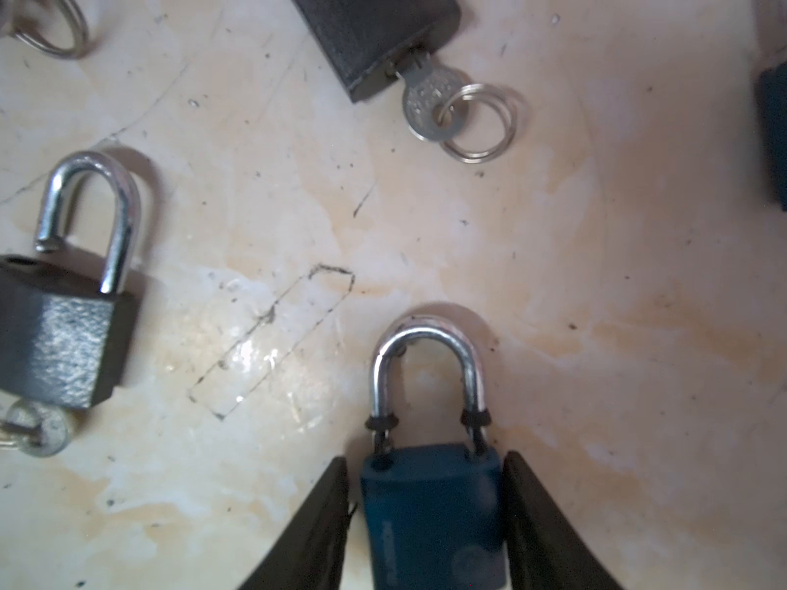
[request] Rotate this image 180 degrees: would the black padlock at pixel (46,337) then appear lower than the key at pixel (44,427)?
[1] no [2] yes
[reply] 2
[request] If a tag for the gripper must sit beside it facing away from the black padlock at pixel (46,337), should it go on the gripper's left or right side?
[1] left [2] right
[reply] 2
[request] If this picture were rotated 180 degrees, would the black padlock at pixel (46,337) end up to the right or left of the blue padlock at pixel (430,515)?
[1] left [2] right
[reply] 2
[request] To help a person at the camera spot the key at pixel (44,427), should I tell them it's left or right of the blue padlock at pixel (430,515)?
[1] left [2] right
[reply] 1
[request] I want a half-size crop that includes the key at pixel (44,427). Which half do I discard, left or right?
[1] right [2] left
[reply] 1
